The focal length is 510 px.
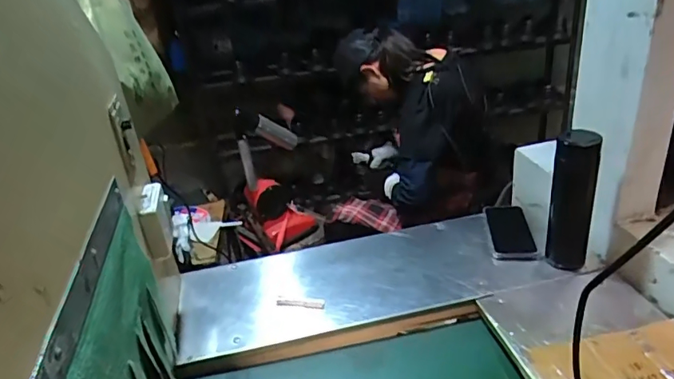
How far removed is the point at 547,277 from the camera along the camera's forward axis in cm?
87.0

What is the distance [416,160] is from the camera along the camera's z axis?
1486mm

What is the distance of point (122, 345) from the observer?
0.553m

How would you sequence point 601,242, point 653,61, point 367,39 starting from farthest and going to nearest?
point 367,39, point 601,242, point 653,61

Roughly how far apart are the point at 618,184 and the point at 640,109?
0.137 meters

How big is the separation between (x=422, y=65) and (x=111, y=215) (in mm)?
1196

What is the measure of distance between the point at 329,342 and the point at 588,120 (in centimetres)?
53.6

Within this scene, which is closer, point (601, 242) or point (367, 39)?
point (601, 242)

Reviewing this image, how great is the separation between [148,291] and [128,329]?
0.347 ft

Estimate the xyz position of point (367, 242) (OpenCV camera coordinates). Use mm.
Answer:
(62, 107, 1035)

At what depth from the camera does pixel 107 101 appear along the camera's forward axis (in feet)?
2.291

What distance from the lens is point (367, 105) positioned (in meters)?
2.482

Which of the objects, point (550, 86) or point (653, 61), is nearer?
point (653, 61)

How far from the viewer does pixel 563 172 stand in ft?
2.627

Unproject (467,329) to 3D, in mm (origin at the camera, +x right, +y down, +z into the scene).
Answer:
(210, 225, 824)

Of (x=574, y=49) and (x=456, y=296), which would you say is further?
(x=574, y=49)

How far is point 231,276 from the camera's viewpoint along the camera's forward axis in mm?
983

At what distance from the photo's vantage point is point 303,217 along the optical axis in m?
1.968

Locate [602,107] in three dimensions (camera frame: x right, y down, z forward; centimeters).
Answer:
(40.6, -12.5, 78.4)

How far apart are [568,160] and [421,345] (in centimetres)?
36.8

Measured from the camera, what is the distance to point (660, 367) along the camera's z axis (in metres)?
0.693

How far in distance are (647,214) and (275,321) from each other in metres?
0.642

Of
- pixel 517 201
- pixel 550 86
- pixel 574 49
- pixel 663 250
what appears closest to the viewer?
pixel 663 250
